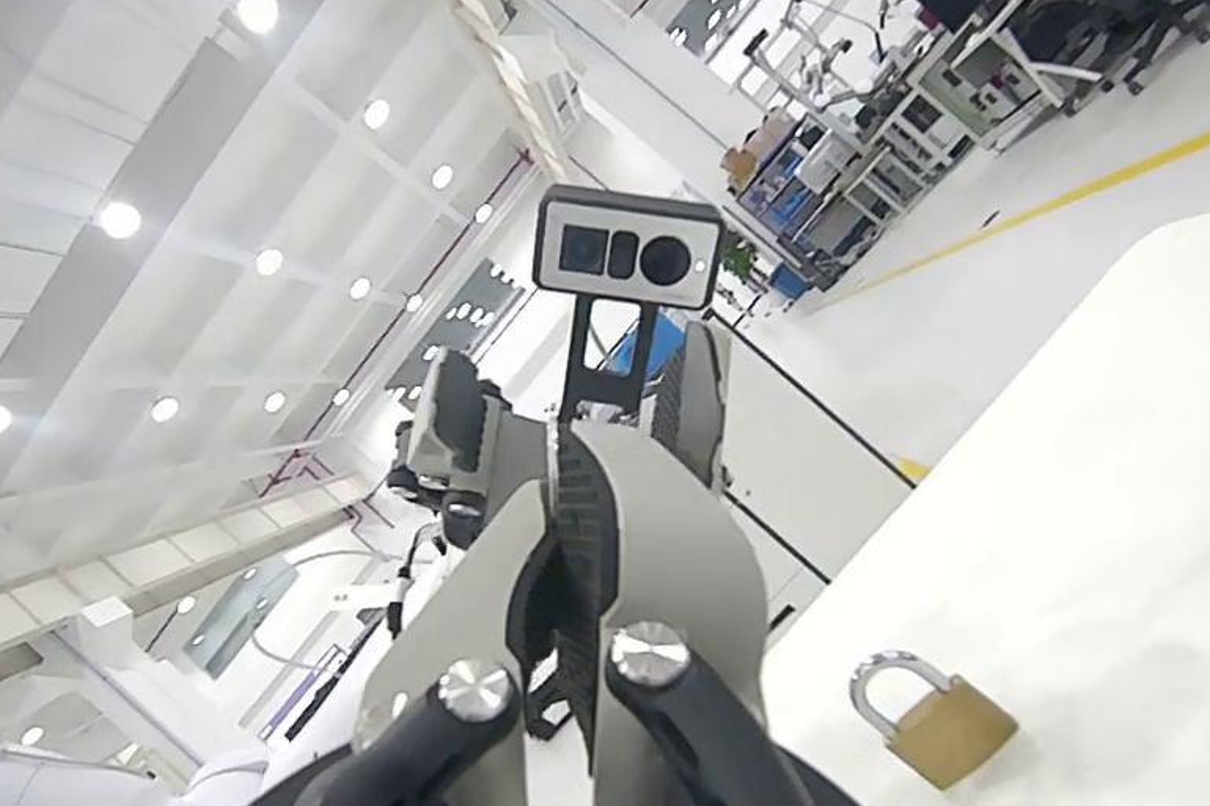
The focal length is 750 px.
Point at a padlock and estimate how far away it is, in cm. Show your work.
Location: (935, 725)
Endpoints: (893, 753), (955, 676)
Size in the image = √((955 − 893)² + (753 − 676)²) = 99 px
Real size ≈ 4.2 cm
Distance from the camera = focal length × real size ÷ size in the image = 750 × 4.2 ÷ 99 = 31.8 cm
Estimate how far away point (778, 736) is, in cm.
47.8
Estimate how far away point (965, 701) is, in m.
0.300
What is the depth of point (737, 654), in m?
0.090
